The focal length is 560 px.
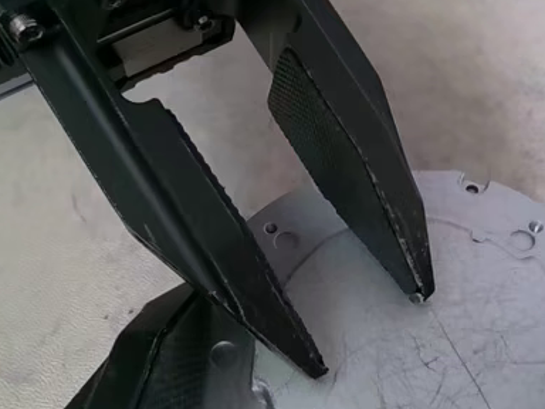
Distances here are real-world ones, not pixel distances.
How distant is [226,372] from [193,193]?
33 mm

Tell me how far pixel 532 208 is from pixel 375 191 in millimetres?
37

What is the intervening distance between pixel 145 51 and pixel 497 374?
0.308 ft

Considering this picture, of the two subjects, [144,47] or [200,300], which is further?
[144,47]

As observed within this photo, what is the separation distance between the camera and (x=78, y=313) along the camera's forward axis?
0.163 m

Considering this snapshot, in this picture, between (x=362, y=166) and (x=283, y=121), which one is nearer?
(x=362, y=166)

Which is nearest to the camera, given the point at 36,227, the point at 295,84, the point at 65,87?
the point at 65,87

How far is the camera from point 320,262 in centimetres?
10.8

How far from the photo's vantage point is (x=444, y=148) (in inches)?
6.81

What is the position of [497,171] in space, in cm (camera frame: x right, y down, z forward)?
(6.8, -1.0, 16.5)

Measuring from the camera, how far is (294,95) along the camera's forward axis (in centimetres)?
11.1

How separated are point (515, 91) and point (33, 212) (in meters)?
0.162

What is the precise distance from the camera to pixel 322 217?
0.380 ft

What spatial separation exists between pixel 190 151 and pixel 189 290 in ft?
0.077

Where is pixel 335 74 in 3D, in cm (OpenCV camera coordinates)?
(1.1, -2.3, 10.1)

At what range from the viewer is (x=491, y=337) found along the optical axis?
9.5cm

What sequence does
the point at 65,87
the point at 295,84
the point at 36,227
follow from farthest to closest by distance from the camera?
the point at 36,227
the point at 295,84
the point at 65,87

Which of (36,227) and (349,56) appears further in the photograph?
(36,227)

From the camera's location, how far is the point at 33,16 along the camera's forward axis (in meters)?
0.089

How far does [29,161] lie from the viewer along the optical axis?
0.198 meters

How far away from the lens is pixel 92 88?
87 millimetres

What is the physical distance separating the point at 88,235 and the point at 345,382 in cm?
10.9

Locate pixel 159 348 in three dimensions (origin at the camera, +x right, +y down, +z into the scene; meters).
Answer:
(-0.015, 0.020, 0.078)
